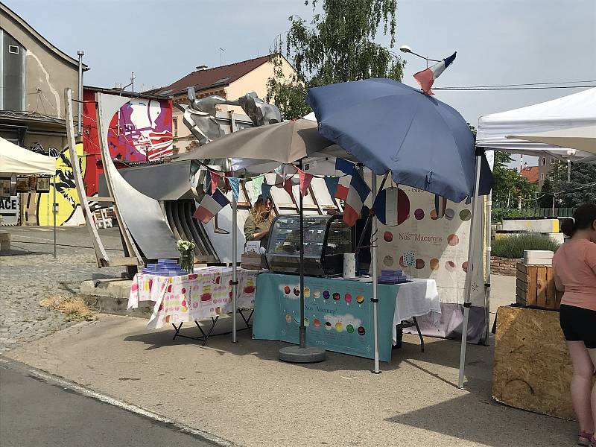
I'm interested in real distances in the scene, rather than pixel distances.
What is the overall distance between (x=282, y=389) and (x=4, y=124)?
81.0 feet

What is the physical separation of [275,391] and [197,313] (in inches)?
86.8

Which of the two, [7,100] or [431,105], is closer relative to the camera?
[431,105]

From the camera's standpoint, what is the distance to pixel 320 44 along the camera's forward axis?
27.6 meters

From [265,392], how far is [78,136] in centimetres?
2521

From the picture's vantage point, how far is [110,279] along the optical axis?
1095 cm

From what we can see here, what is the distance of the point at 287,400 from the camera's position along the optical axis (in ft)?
19.3

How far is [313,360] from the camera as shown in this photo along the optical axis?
721cm

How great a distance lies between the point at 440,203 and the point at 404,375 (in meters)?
2.62

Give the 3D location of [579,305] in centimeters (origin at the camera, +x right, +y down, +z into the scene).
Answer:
(201, 59, 468)

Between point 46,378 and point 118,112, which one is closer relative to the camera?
point 46,378

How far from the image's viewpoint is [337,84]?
6.90 metres

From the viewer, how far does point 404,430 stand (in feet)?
16.6

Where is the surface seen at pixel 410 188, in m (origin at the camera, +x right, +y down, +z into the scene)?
(1.53, -0.47, 8.97)

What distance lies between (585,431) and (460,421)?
0.95 m

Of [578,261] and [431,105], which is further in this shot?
[431,105]

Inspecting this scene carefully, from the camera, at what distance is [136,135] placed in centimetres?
3178

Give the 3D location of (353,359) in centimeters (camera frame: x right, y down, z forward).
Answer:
(63, 153, 741)

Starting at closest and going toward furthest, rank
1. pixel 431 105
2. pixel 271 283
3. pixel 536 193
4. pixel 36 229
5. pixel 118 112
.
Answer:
pixel 431 105, pixel 271 283, pixel 36 229, pixel 118 112, pixel 536 193

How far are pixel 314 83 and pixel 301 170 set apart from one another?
71.0 ft

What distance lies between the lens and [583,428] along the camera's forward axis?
15.5 ft

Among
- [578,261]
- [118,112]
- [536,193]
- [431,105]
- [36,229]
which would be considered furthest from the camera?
[536,193]

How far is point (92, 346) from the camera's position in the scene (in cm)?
830
